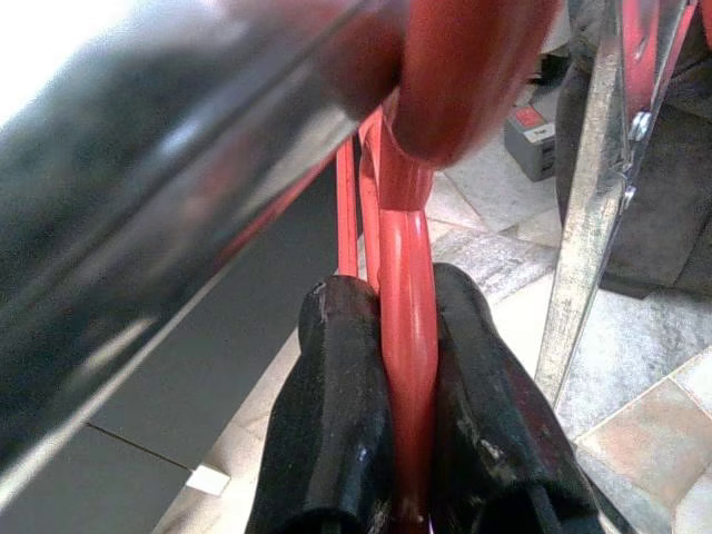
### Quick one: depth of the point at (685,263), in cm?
I'd estimate 72.0 centimeters.

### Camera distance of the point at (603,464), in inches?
Looks like 28.6 inches.

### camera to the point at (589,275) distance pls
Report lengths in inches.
I'd say 9.0 inches.

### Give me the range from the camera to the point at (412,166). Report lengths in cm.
Close to 6.5 centimeters.

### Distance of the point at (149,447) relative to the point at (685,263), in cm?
The distance is about 84.0 centimeters.

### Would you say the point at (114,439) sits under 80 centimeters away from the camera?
Yes

